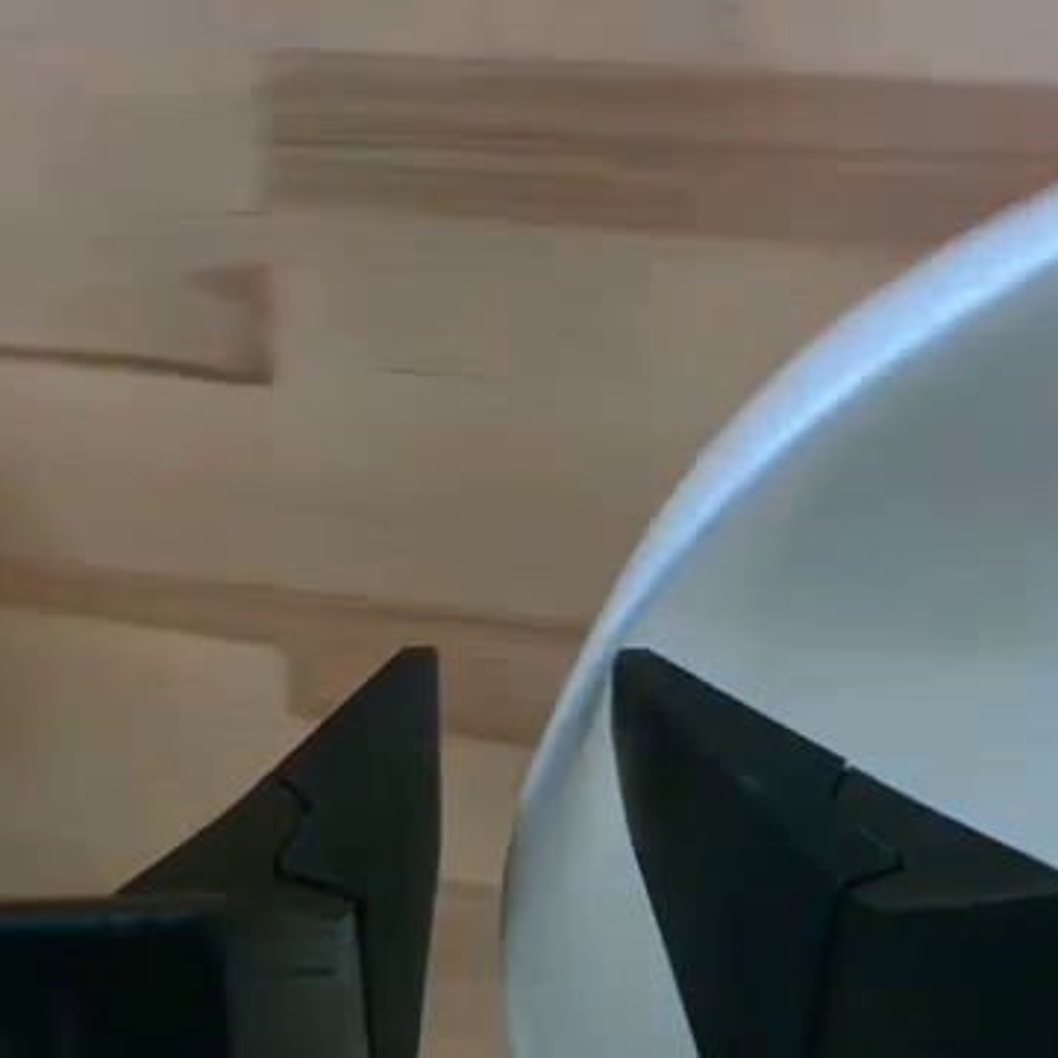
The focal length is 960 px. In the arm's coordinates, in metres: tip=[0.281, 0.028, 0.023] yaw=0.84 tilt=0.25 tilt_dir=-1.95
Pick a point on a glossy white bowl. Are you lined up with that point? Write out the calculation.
Glossy white bowl: pixel (1021, 553)
Where the gripper would land: (587, 558)
Error right in the picture ≈ 0.055 m
Error up in the picture ≈ 0.008 m
Picture right, in the arm's axes = (cos(yaw), sin(yaw)) = (cos(0.84), sin(0.84)) = (0.667, 0.745)
Picture up, in the arm's axes = (-sin(yaw), cos(yaw)) = (-0.745, 0.667)
Move = error right * picture right + error up * picture up = 0.055 * (0.667, 0.745) + 0.008 * (-0.745, 0.667) = (0.031, 0.046) m
New position = tip + move = (0.281, 0.028) + (0.031, 0.046) = (0.312, 0.074) m
Length of the move = sqrt(0.031^2 + 0.046^2) = 0.055 m
Lined up (within 0.02 m)? 0.055 >= 0.02, so no
